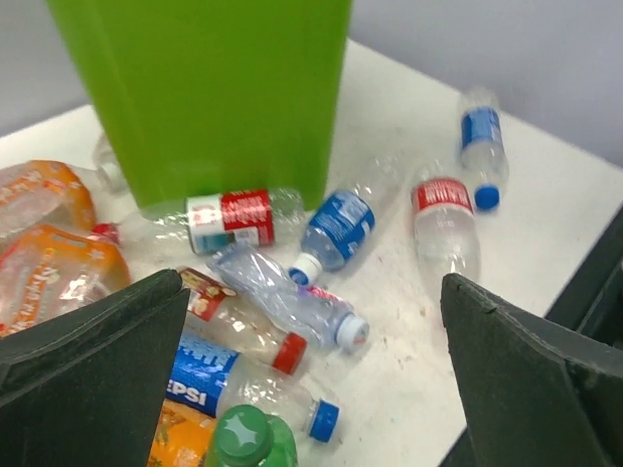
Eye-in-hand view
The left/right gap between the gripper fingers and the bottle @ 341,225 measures 0.8 in right.
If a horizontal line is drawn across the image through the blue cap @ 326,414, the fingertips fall above it.
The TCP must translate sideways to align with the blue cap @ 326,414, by 0.2 in right.
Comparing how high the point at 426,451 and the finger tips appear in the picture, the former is lower.
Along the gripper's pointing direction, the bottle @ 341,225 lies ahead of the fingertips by 8.5 in.
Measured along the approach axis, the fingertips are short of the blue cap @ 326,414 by 1.1 in.
